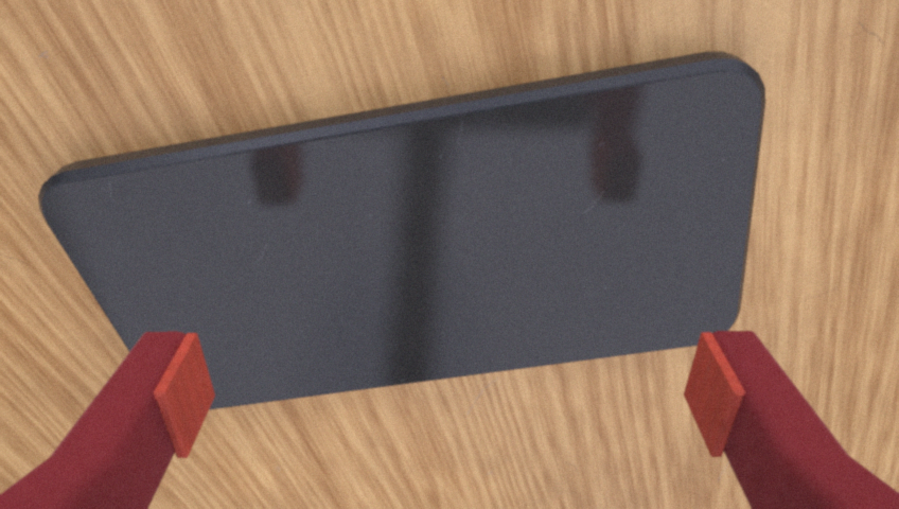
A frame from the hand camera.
> How deep is the phone relative to the fingertips, in the gripper's pointing direction? In cm, please.
3.5 centimetres.
> Is the gripper pointing at the spot at pixel <325, 31> tightly enough, meaning within 4.1 centimetres? Write 1 for yes and 0 for no.
0
> How far am I from the spot at pixel <84, 81>, measured at the fingertips? In cm, please.
9.4 centimetres.
> Straight-line distance, gripper fingertips to the spot at pixel <830, 29>? In cm, please.
9.9 centimetres.
> What's the camera's distance to the spot at pixel <325, 31>? In cm, please.
11.8 centimetres.
